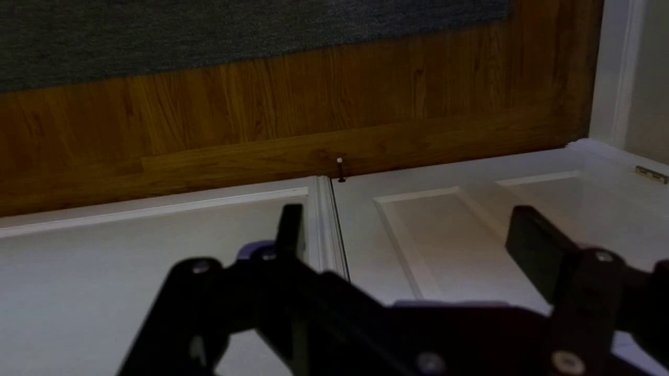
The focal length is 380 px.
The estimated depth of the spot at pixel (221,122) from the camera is 1203 mm.
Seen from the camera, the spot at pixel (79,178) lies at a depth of 1235 mm.
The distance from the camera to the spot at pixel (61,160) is 1212 mm.
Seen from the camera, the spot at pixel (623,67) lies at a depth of 1124 mm.
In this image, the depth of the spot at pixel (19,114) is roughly 1152 mm.
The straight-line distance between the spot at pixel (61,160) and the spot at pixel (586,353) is 1467 mm.
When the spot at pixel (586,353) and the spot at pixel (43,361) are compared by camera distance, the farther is the spot at pixel (43,361).
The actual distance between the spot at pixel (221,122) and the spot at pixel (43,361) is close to 773 mm.
